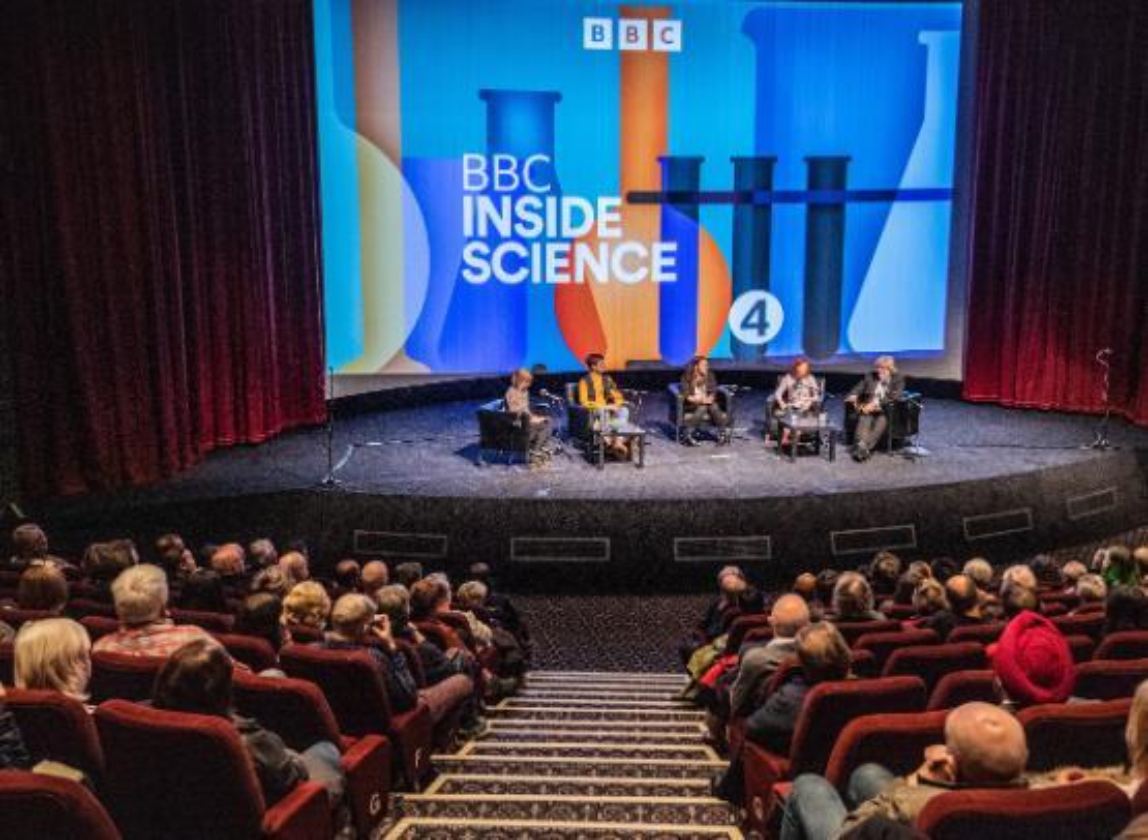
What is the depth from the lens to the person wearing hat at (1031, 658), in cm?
376.0
